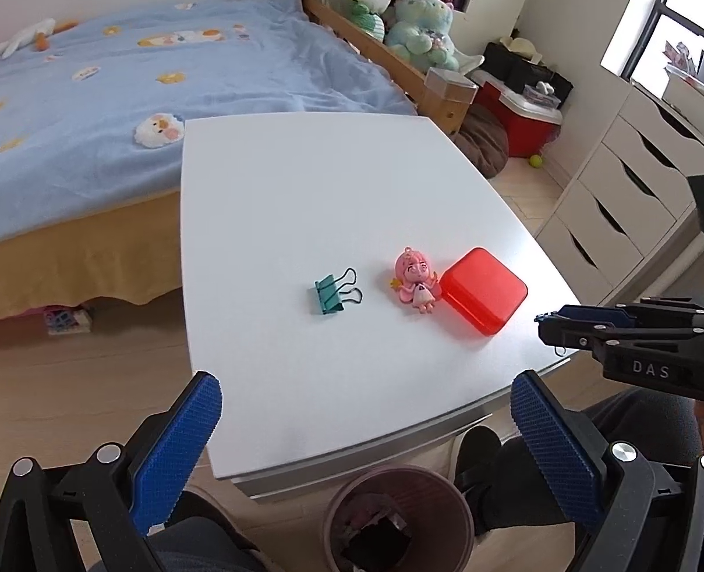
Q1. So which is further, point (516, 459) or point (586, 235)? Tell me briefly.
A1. Seen from the camera, of point (516, 459) and point (586, 235) the further one is point (586, 235).

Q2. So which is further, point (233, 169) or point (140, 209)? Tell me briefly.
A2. Seen from the camera, of point (233, 169) and point (140, 209) the further one is point (140, 209).

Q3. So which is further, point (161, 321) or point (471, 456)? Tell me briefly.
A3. Seen from the camera, of point (161, 321) and point (471, 456) the further one is point (161, 321).

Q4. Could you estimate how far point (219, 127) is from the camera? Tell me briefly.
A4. Point (219, 127) has a depth from the camera of 0.369 m.

